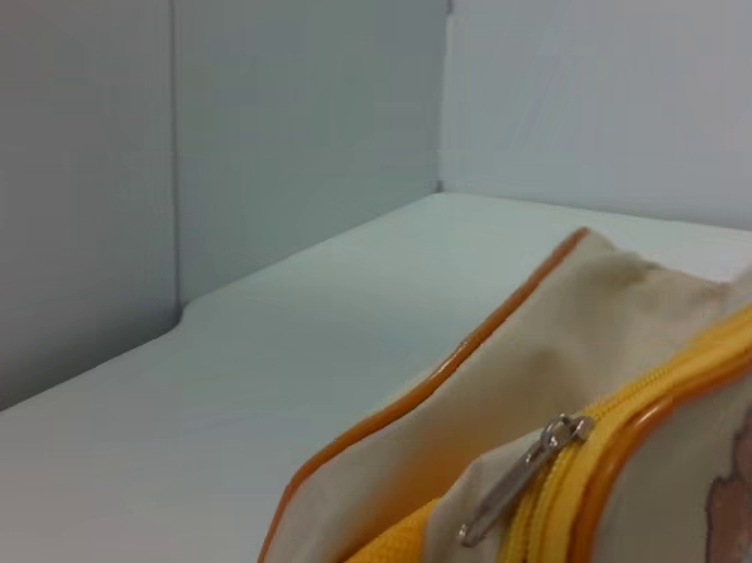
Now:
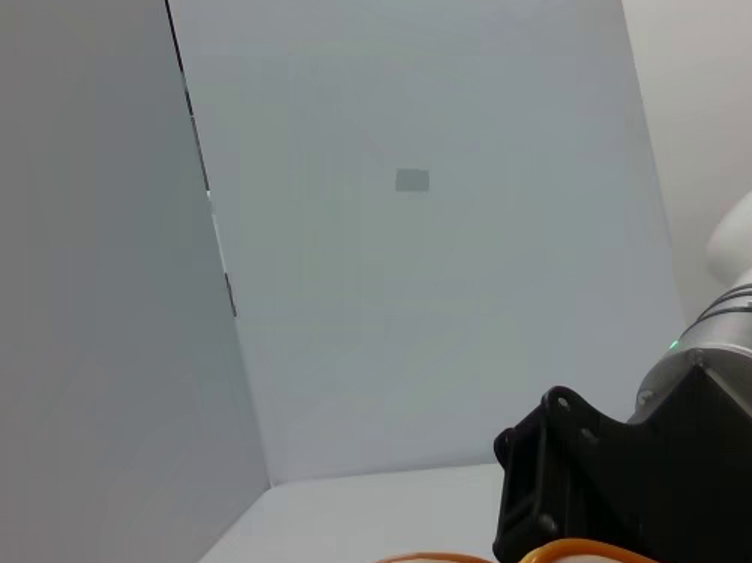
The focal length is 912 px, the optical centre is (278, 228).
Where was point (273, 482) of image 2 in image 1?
[443, 186]
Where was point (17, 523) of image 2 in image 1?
[210, 120]
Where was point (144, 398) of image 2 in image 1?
[344, 58]
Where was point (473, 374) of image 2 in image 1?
[687, 128]
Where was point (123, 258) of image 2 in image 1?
out of view
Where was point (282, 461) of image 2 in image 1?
[456, 171]
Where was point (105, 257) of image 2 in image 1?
out of view
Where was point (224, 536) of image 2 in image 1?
[385, 216]
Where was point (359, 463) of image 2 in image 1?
[534, 190]
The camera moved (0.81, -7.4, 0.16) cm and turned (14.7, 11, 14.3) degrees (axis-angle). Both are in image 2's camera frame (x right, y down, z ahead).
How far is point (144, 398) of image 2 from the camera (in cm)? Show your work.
Same point in image 1: (344, 58)
Lens distortion: small
Without the rotation = (344, 58) rotated by (-14.7, -11, -14.3) degrees = (155, 303)
Shift in y = 303 - 398 = -95 px
Pixels from centre = 303 - 228 = 75 px
Depth = (focal length * move down - pixels from centre * move ahead) / shift = (912 * (-7.4) - 75 * 0.16) / (-95) = (-6748.8 - 12) / (-95) = -6760.8 / (-95) = 71.2 cm
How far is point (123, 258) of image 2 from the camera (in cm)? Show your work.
Same point in image 1: out of view, so can't triangulate
Depth by eye ≈ 72.8 cm
